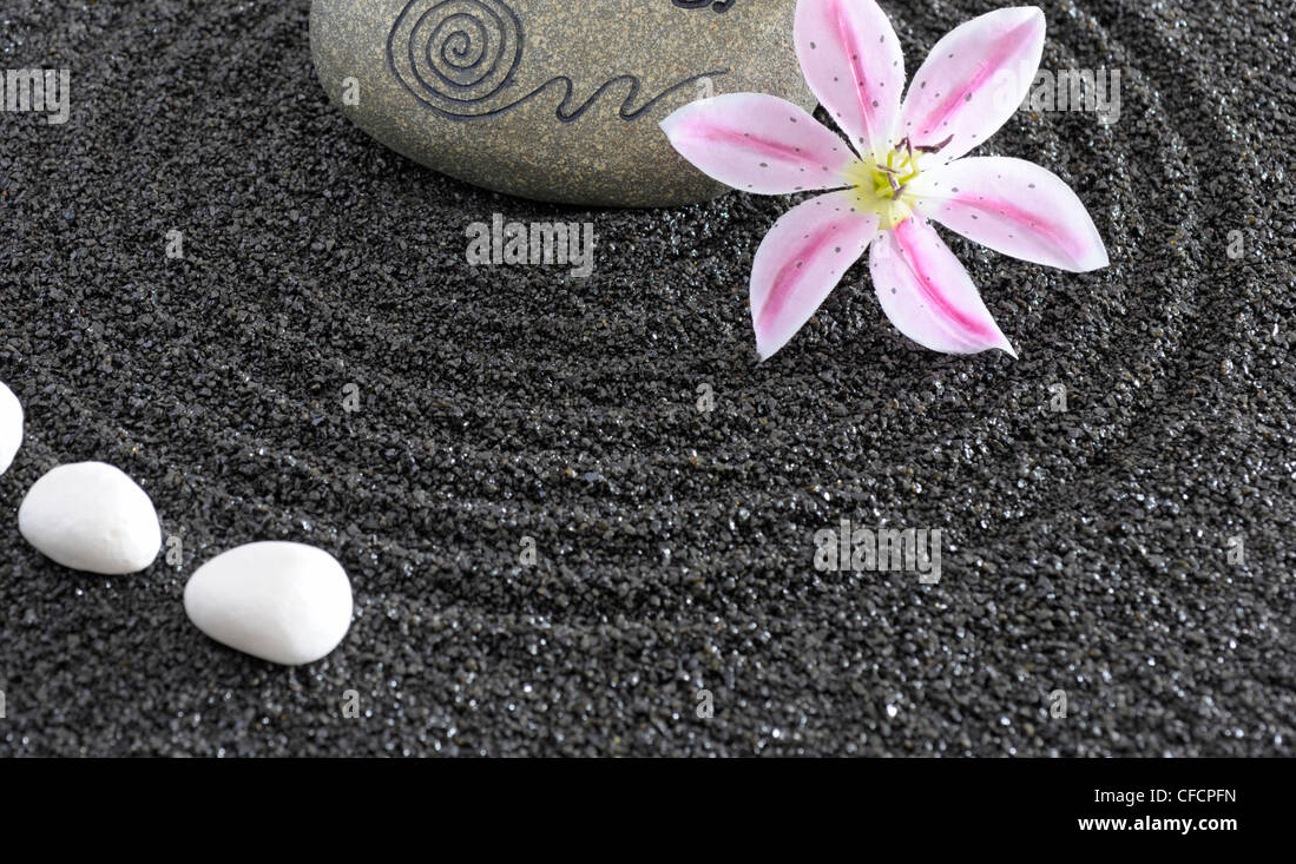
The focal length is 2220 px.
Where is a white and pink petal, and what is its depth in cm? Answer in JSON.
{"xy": [758, 144], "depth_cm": 36.5}
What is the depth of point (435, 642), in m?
0.351
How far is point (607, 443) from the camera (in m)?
0.379
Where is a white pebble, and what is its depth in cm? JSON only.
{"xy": [272, 601], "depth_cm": 33.9}
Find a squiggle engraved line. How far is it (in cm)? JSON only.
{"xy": [478, 54], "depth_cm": 39.9}
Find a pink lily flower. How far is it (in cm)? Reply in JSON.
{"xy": [890, 171], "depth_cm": 36.6}
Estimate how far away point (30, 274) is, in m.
0.399
